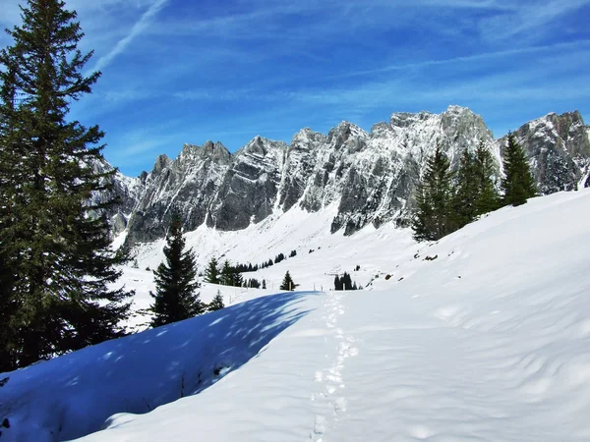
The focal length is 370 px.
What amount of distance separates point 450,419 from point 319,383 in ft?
8.46

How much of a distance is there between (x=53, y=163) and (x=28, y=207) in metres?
1.88

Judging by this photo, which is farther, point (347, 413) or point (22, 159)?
point (22, 159)

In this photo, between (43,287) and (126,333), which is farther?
(126,333)

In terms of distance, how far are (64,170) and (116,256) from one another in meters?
3.88

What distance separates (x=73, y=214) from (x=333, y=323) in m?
10.3

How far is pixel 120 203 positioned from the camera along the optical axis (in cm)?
1550

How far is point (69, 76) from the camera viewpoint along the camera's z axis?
15.4 m

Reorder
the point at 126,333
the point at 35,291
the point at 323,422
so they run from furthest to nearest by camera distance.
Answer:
1. the point at 126,333
2. the point at 35,291
3. the point at 323,422

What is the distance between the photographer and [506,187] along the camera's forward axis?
157ft

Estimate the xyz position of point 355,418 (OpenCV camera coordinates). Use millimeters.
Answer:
(797, 2611, 4824)

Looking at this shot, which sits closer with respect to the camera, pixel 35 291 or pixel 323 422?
pixel 323 422

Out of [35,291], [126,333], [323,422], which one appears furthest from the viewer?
[126,333]

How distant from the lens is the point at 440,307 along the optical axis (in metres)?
12.4

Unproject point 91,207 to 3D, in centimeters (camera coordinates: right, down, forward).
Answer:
(-818, -53, 1475)

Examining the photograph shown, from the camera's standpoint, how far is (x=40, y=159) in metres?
14.1

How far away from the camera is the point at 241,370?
26.9 feet

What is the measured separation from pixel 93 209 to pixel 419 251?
28002mm

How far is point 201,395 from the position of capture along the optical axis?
6.66 metres

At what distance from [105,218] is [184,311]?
1489 centimetres

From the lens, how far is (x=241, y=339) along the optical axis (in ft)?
41.2

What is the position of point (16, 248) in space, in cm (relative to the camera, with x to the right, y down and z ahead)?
(-964, 94, 1266)

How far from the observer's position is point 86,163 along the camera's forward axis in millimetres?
15312
